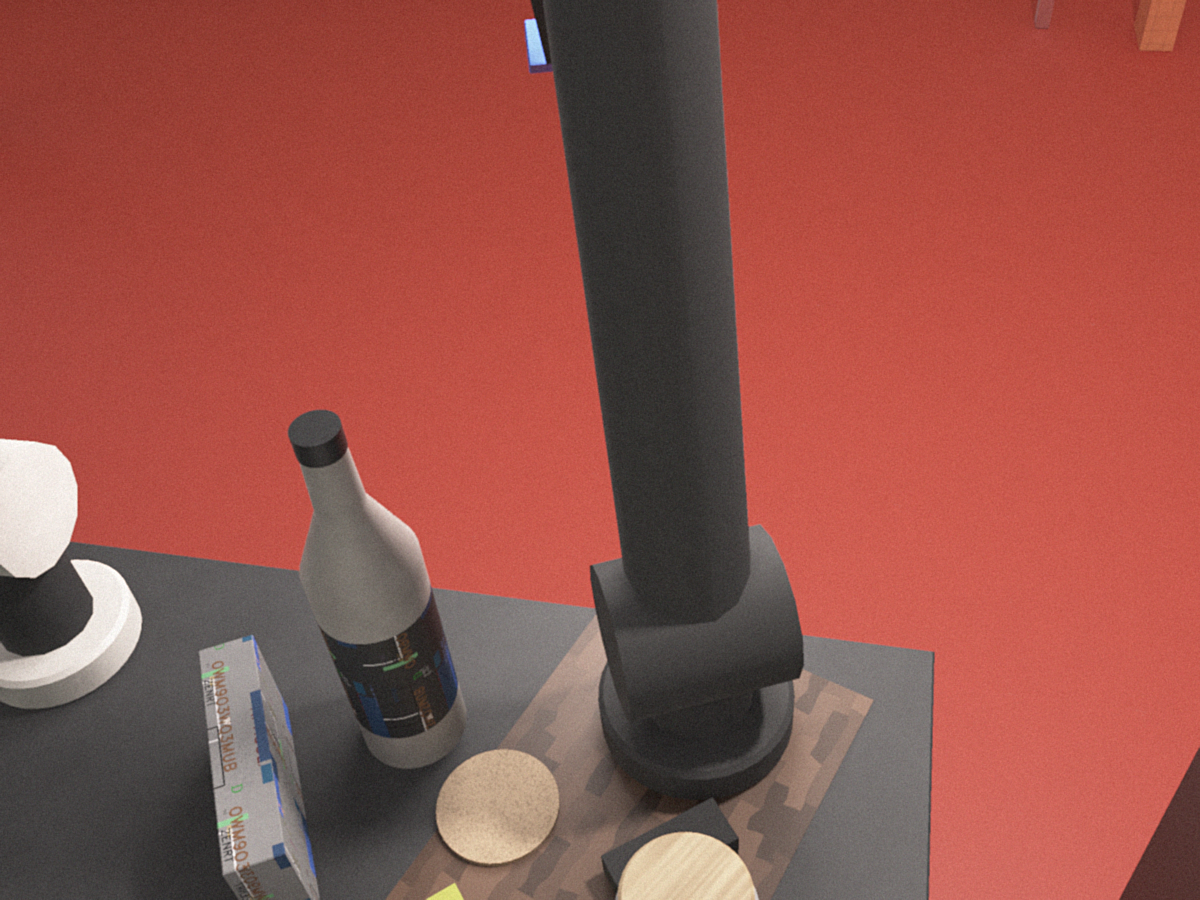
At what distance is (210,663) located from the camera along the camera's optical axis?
0.804m

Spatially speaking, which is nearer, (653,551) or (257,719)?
(653,551)

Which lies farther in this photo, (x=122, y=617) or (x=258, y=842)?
(x=122, y=617)

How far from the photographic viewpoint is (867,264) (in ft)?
7.590

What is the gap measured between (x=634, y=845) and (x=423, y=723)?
16.5cm

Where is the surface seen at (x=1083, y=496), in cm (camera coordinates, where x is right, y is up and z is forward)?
(75.7, -7.3, 184.9)

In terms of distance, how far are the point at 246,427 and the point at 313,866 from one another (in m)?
1.432

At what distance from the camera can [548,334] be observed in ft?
7.336

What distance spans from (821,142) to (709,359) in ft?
7.102

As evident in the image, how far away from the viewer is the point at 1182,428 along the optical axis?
6.351 ft

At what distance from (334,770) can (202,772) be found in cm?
9.7

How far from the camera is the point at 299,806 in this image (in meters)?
0.806

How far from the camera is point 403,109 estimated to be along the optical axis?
9.515 ft

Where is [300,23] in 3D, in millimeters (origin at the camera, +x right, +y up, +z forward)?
(-836, 1191, 3295)

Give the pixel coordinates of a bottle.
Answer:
(374, 606)

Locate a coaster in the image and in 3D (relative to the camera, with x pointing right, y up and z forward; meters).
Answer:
(498, 807), at (-0.070, -0.245, 0.810)

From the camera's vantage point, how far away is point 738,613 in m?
0.725

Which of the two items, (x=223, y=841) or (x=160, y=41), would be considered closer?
(x=223, y=841)

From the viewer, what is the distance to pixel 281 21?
3.314 metres
